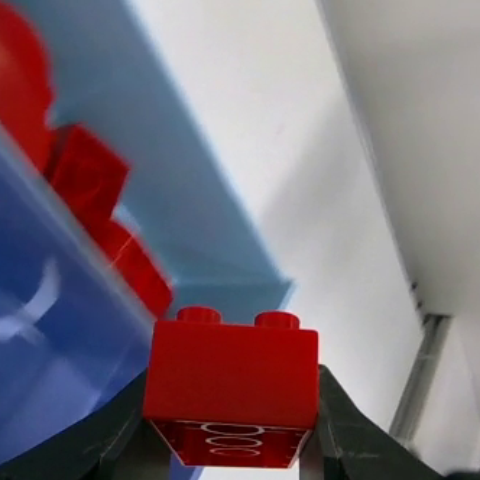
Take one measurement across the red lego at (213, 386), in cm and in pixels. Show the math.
Real size ≈ 3.2 cm
Edge pixels: (147, 385), (319, 390)
Apparent size = √((319 - 147)² + (390 - 385)²) = 172 px
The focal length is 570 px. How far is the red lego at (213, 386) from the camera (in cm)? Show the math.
Distance from the camera = focal length · real size / apparent size = 570 · 3.2 / 172 = 10.6 cm
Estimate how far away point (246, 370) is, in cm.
10.6
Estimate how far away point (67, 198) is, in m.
0.22
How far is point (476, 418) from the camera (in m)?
0.79
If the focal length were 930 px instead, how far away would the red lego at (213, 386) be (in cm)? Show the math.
Distance from the camera = focal length · real size / apparent size = 930 · 3.2 / 172 = 17.3 cm
